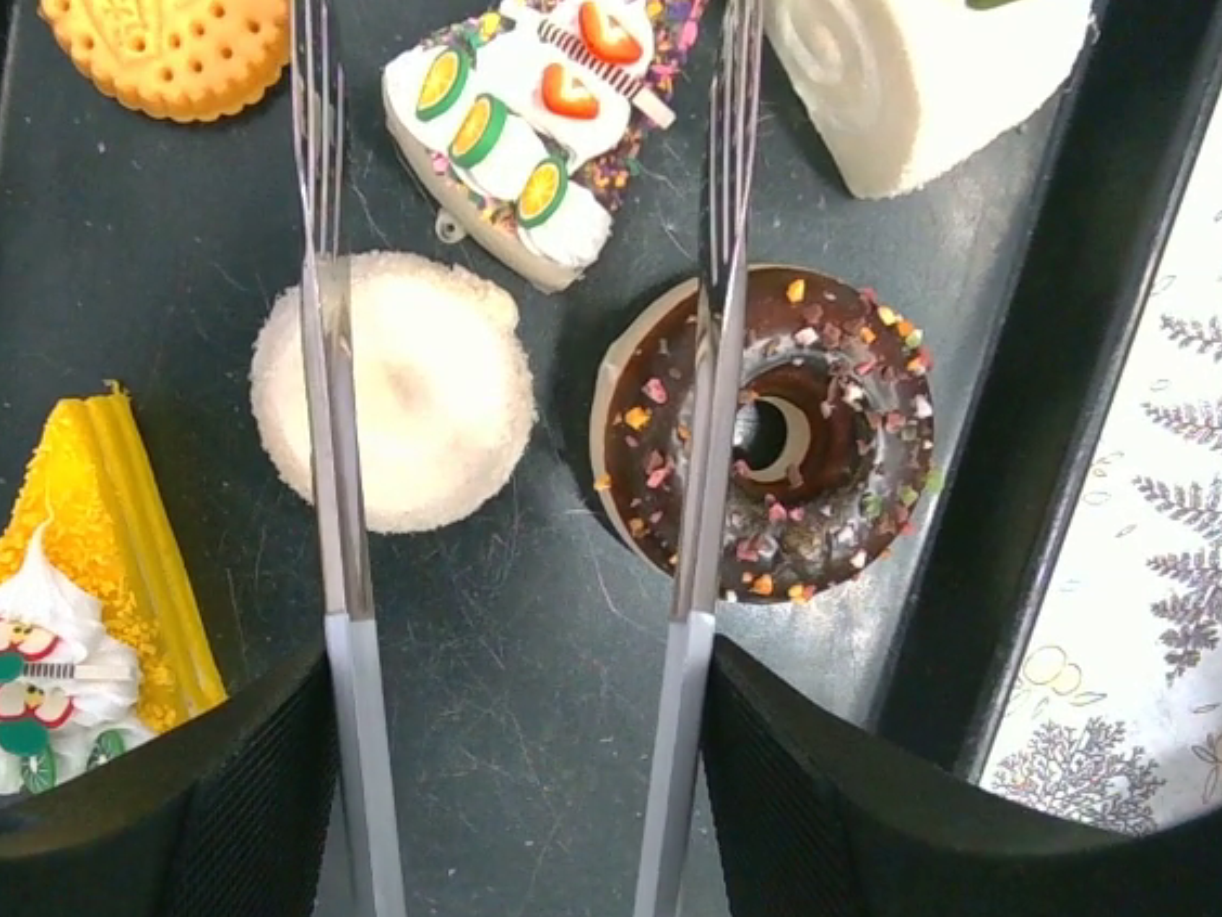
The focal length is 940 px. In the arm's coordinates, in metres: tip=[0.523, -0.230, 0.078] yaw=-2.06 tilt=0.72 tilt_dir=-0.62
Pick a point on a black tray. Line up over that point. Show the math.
Black tray: at (66, 235)
Where the gripper would land: (501, 571)
Offset right in the picture ≈ -0.086 m
Offset up in the picture ≈ 0.070 m
Picture right, in the arm's axes = (cos(yaw), sin(yaw)) = (cos(-2.06), sin(-2.06)) = (-0.470, -0.883)
Picture up, in the arm's axes = (-sin(yaw), cos(yaw)) = (0.883, -0.470)
Move = offset right * picture right + offset up * picture up = -0.086 * (-0.470, -0.883) + 0.070 * (0.883, -0.470) = (0.102, 0.043) m
Goal = tip + move = (0.523, -0.230) + (0.102, 0.043) = (0.625, -0.187) m
Distance to move = sqrt(0.102^2 + 0.043^2) = 0.111 m
Lined up before the move (within 0.02 m)? 0.111 >= 0.02, so no
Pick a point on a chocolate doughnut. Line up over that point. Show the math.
Chocolate doughnut: at (830, 436)
Where the gripper would land: (501, 571)
Offset right in the picture ≈ 0.063 m
Offset up in the picture ≈ 0.030 m
Picture right, in the arm's axes = (cos(yaw), sin(yaw)) = (cos(-2.06), sin(-2.06)) = (-0.470, -0.883)
Picture up, in the arm's axes = (-sin(yaw), cos(yaw)) = (0.883, -0.470)
Move = offset right * picture right + offset up * picture up = 0.063 * (-0.470, -0.883) + 0.030 * (0.883, -0.470) = (-0.003, -0.070) m
Goal = tip + move = (0.523, -0.230) + (-0.003, -0.070) = (0.520, -0.300) m
Distance to move = sqrt((-0.003)^2 + (-0.070)^2) = 0.070 m
Lined up before the move (within 0.02 m)? 0.070 >= 0.02, so no
